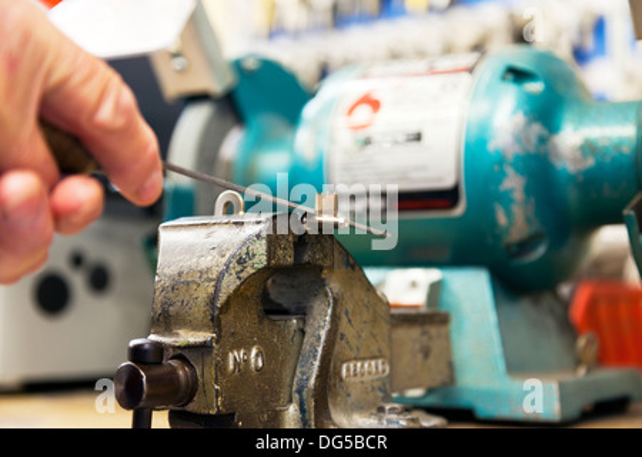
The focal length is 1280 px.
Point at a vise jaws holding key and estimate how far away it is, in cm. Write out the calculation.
Pixel: (271, 333)
Edge pixels: (151, 313), (448, 364)
Size in the image = √((448 - 151)² + (364 - 313)²) = 301 px
Physical size ≈ 13.7 cm
Depth = focal length × physical size / size in the image = 1280 × 13.7 / 301 = 58.3 cm
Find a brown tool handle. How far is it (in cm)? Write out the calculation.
Pixel: (67, 152)
Edge pixels: (40, 123), (92, 172)
Size in the image = √((92 - 40)² + (172 - 123)²) = 71 px
Physical size ≈ 2.4 cm
Depth = focal length × physical size / size in the image = 1280 × 2.4 / 71 = 43.3 cm
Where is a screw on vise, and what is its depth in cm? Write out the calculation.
Pixel: (153, 382)
Edge pixels: (116, 397), (191, 366)
Size in the image = √((191 - 116)² + (397 - 366)²) = 81 px
Physical size ≈ 3.4 cm
Depth = focal length × physical size / size in the image = 1280 × 3.4 / 81 = 53.7 cm
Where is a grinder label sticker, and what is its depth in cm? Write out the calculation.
Pixel: (404, 130)
Edge pixels: (377, 183), (442, 57)
Size in the image = √((442 - 377)² + (183 - 57)²) = 142 px
Physical size ≈ 9.0 cm
Depth = focal length × physical size / size in the image = 1280 × 9.0 / 142 = 81.1 cm
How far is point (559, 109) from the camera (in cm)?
80.2
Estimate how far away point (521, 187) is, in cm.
77.0
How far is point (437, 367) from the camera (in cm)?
72.9
